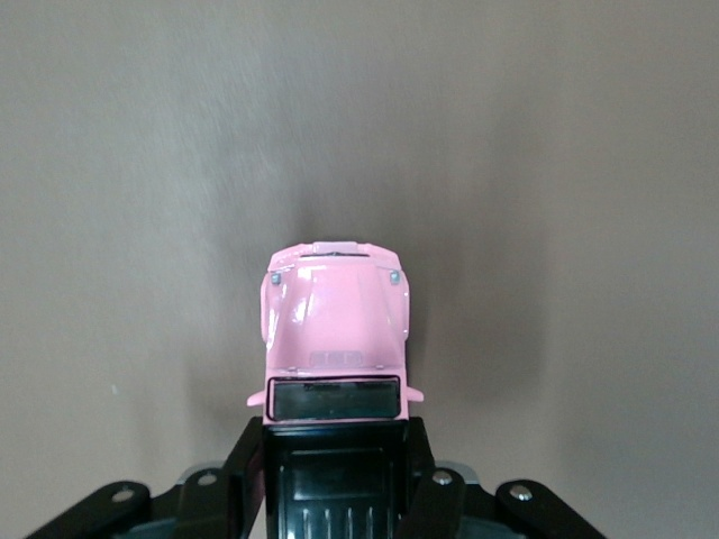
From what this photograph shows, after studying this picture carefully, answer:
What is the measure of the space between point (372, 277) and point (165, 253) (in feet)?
0.266

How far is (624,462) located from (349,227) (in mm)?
162

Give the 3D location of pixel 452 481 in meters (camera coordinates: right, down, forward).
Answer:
(0.023, 0.054, 0.113)

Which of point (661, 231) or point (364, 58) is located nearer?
point (364, 58)

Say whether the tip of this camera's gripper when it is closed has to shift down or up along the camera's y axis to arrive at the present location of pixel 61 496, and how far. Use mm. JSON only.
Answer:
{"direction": "down", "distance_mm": 26}

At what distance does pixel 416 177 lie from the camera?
0.170 metres

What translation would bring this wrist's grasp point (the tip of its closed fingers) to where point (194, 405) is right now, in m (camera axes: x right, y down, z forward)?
(-0.056, -0.010, 0.008)

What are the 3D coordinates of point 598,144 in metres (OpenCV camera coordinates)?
(0.096, -0.053, 0.176)

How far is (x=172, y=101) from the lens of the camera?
0.518 ft

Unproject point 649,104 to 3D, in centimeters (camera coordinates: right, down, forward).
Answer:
(11.7, -6.9, 17.6)

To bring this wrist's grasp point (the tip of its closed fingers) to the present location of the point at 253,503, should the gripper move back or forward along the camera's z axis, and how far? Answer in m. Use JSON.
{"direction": "back", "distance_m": 0.029}

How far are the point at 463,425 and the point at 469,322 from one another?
0.146 ft

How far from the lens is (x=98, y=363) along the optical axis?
0.166 meters

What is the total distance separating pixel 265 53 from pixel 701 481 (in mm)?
264

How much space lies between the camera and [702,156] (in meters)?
0.181

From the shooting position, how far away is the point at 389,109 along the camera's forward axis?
16.6 centimetres

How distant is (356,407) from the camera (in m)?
0.133

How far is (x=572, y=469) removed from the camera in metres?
0.193

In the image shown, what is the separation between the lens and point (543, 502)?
0.103m

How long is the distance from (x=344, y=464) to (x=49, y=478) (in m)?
0.127

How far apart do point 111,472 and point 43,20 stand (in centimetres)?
16.9

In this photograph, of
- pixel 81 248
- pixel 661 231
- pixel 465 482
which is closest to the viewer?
pixel 465 482

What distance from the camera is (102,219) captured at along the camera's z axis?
0.160 meters

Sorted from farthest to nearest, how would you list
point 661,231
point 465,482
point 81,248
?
point 661,231, point 81,248, point 465,482

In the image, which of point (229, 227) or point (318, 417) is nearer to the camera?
point (318, 417)

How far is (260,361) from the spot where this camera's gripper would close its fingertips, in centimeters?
4.2

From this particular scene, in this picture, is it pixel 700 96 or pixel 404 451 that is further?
pixel 700 96
